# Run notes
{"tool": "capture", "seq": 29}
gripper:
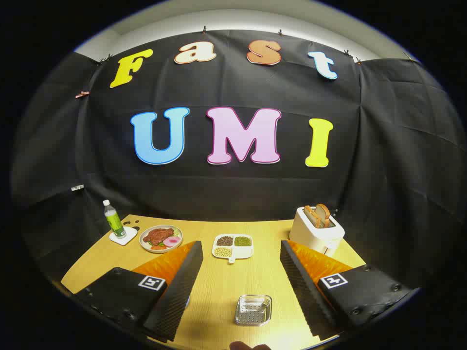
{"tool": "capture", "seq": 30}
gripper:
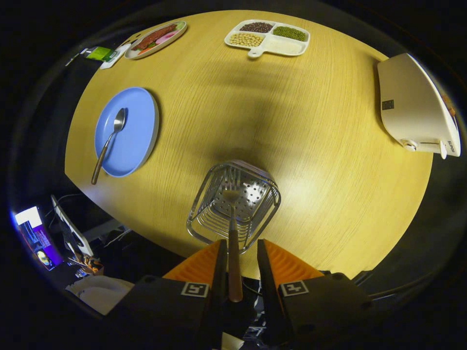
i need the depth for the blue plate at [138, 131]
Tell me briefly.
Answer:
Estimated at 10.7in.
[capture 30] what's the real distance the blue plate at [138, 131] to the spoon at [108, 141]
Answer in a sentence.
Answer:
It's about 4.1in.
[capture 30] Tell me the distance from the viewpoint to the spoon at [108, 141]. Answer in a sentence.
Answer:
I'd say 11.3in.
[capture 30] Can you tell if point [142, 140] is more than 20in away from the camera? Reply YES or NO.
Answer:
NO
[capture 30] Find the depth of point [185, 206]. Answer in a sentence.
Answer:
Point [185, 206] sits about 10.9in away.
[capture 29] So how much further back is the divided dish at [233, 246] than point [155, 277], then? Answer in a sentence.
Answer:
The divided dish at [233, 246] is 19.6in farther back.
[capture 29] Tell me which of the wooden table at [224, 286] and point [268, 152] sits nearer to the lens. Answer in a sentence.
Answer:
It looks like the wooden table at [224, 286] is nearer.
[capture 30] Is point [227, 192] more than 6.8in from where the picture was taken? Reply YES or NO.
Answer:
YES
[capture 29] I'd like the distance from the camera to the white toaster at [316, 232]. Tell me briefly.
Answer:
15.6in or so.
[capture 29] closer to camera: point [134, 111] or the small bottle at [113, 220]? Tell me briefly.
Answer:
Should be the small bottle at [113, 220].
